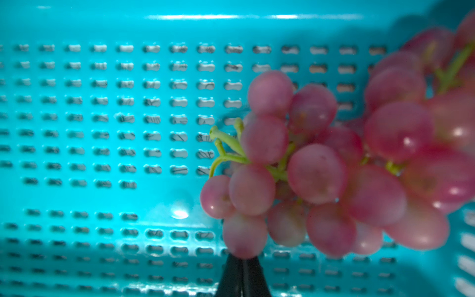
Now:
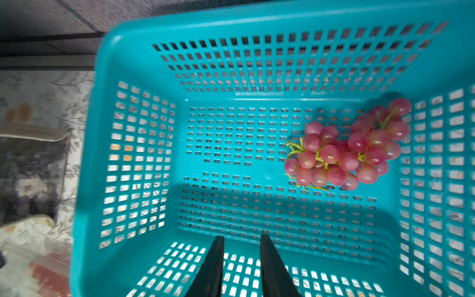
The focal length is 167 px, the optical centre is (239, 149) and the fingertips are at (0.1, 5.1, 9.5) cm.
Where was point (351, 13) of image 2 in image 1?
out of view
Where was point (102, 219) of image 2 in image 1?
out of view
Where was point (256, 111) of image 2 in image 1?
[136, 52]
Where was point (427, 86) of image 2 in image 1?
out of view
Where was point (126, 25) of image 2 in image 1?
out of view
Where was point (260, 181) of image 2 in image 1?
[160, 223]
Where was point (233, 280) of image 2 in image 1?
out of view
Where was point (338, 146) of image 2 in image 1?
[336, 145]
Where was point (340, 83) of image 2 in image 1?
out of view
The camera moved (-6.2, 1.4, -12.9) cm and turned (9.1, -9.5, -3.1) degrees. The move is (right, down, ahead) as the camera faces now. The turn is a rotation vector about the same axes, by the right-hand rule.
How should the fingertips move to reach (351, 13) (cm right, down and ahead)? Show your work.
Match in image 1: out of view, so can't triangulate
Depth ≈ 12.3 cm
Right of the camera ≈ 8.3 cm
Down from the camera ≈ -9.4 cm
Offset = (right, down, depth) - fingertips = (8.3, -9.4, 12.3) - (0.1, 5.1, 9.5) = (8.2, -14.5, 2.8) cm
Between the fingers? no
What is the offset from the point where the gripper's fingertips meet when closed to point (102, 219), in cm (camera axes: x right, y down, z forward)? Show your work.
Match in image 1: out of view, so can't triangulate
Depth ≈ 17.0 cm
Right of the camera ≈ -14.1 cm
Down from the camera ≈ 6.6 cm
Offset = (right, down, depth) - fingertips = (-14.1, 6.6, 17.0) - (0.1, 5.1, 9.5) = (-14.2, 1.5, 7.5) cm
Between the fingers? no
